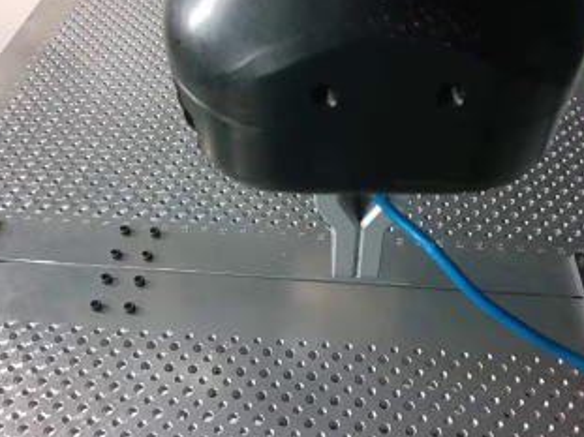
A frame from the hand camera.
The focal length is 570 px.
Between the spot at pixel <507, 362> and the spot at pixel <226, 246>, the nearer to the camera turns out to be the spot at pixel <507, 362>.
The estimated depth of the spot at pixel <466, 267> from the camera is 21.6 in.
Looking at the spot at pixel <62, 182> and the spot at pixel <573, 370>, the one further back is the spot at pixel <62, 182>.
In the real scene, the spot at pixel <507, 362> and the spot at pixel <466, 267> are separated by 4.1 in, point to point.
